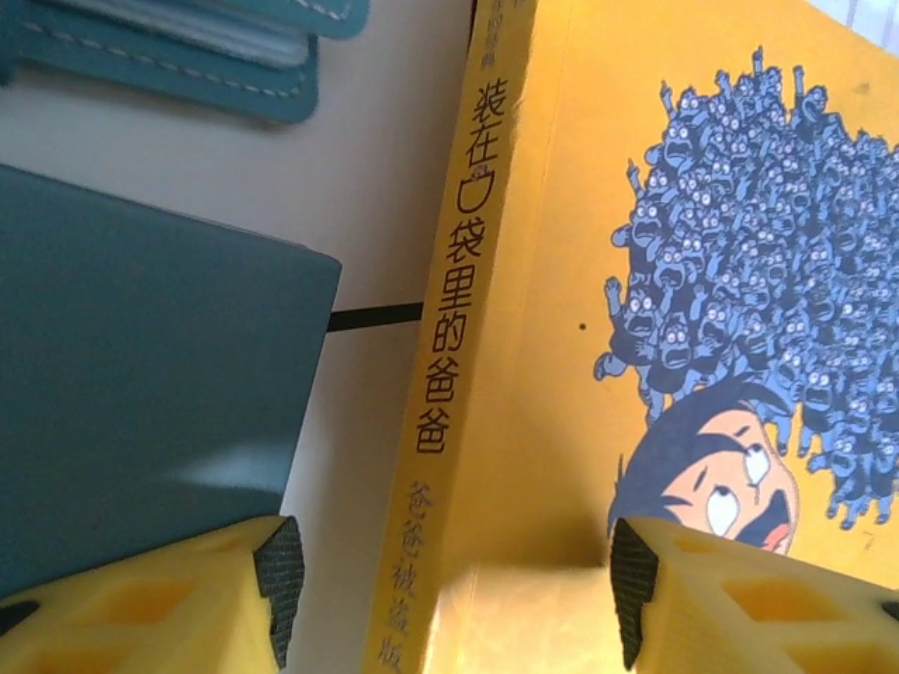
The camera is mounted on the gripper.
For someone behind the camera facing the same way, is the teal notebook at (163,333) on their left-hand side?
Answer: Yes
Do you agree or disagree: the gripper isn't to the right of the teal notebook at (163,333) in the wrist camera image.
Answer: Disagree
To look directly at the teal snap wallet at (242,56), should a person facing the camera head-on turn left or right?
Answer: Right
